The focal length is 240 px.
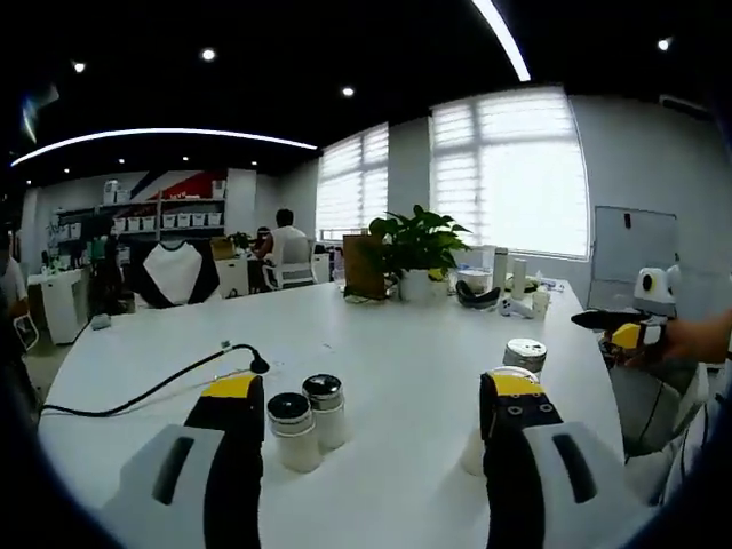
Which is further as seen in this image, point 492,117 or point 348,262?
point 492,117

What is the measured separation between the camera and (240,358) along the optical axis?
16.10 inches

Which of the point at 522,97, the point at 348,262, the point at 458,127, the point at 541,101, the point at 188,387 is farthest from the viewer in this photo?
the point at 458,127

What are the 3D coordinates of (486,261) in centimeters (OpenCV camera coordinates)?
(81.3, -7.2, 160.5)

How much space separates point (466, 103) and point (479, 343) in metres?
2.752

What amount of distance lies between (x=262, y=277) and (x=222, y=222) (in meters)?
2.399

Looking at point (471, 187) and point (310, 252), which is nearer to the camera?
point (471, 187)

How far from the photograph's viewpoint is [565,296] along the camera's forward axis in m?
0.906

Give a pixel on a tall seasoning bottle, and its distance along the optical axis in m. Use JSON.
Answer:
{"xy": [524, 355], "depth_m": 0.216}

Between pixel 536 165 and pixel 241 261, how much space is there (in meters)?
3.264

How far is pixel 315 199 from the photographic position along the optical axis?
426.7cm

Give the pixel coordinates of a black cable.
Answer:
(149, 389)

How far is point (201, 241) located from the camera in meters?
0.965

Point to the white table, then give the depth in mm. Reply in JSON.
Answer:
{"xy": [378, 343], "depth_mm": 533}

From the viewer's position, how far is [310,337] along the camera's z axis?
0.548 m

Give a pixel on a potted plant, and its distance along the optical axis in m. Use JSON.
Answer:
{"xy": [418, 246], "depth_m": 0.865}

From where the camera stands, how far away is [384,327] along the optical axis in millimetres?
629

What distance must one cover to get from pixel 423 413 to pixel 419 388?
0.065 metres

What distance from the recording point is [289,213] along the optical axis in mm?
2626

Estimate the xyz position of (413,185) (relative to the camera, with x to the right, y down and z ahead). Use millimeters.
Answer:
(470, -1019, 2723)

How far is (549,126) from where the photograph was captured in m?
1.539
